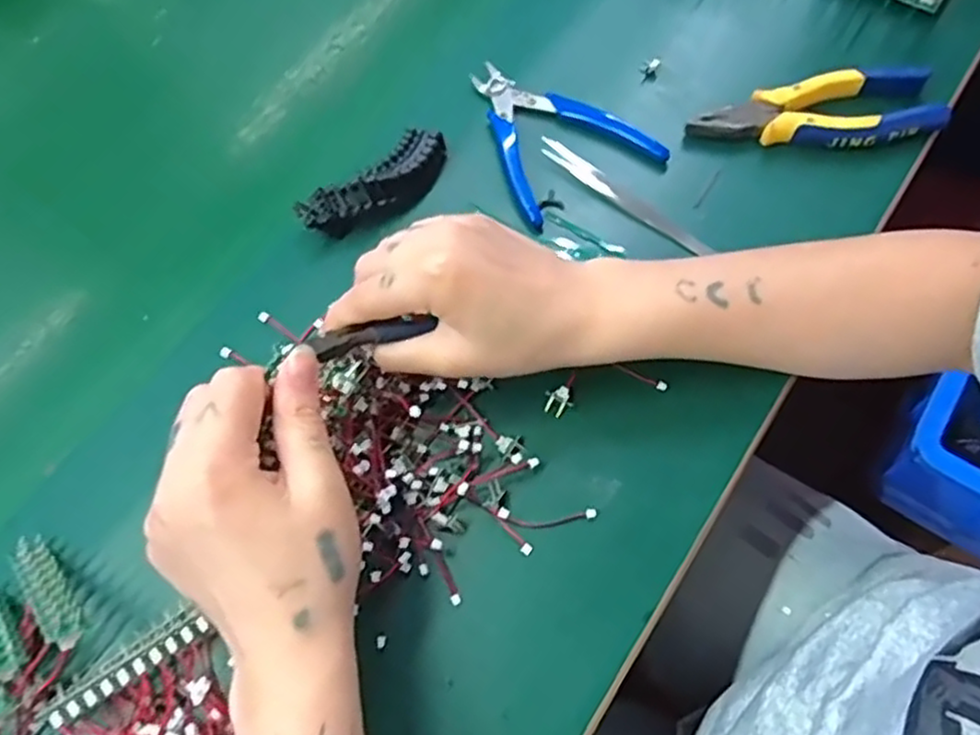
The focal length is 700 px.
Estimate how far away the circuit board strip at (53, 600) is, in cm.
32.3
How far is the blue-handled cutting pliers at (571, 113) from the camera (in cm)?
45.1
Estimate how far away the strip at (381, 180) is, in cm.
42.3
